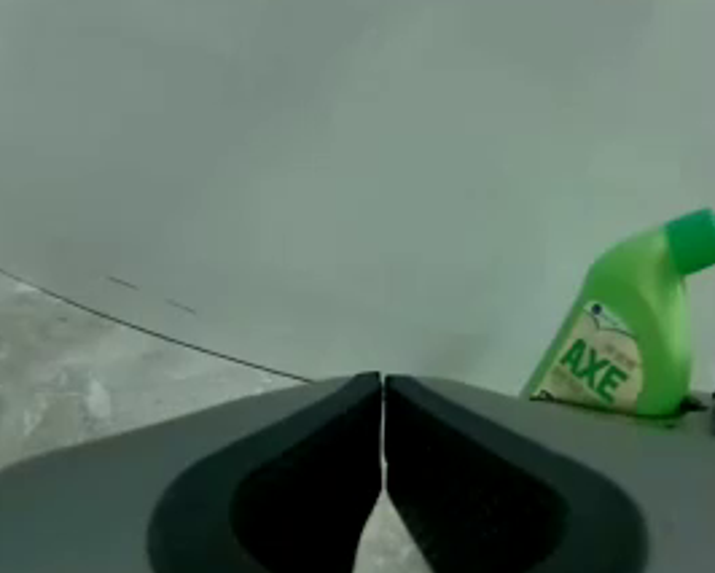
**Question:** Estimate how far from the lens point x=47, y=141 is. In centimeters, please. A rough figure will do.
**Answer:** 24

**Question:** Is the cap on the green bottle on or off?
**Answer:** On

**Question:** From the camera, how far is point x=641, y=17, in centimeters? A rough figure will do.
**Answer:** 19

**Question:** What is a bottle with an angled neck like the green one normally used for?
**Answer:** Dispensing liquid cleaner, such as toilet cleaner

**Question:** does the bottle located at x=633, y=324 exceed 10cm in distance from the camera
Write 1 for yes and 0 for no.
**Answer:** 1

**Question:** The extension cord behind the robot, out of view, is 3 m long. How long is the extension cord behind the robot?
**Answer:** 3 m

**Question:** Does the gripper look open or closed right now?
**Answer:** Closed, or very nearly closed

